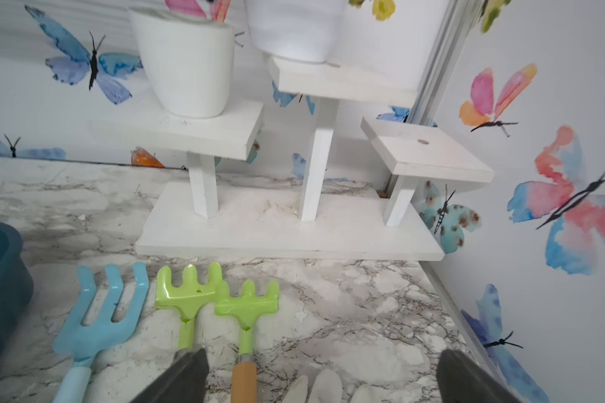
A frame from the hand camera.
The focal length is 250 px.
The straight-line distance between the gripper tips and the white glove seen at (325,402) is 184 millimetres.
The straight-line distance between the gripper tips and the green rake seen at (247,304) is 219 millimetres.
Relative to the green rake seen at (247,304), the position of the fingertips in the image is lower.
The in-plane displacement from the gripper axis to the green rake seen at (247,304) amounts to 82 millimetres to the left and 122 millimetres down.
